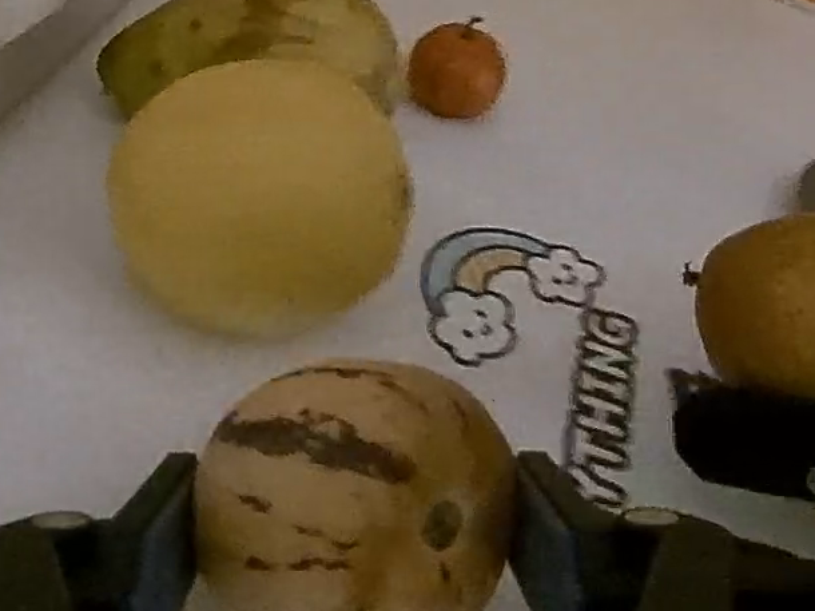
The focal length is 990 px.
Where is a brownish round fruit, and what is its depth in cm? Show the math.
Pixel: (453, 78)
Edge pixels: (456, 23), (456, 118)
Size in the image = 118 - 23 = 95 px
Physical size ≈ 2.8 cm
Depth = focal length × physical size / size in the image = 990 × 2.8 / 95 = 29.2 cm
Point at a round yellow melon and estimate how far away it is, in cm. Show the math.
Pixel: (261, 186)
Edge pixels: (114, 224), (409, 175)
Size in the image = √((409 - 114)² + (224 - 175)²) = 299 px
Physical size ≈ 5.9 cm
Depth = focal length × physical size / size in the image = 990 × 5.9 / 299 = 19.5 cm
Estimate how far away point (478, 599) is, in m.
0.130
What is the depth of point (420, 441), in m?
0.127
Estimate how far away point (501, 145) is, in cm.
29.0
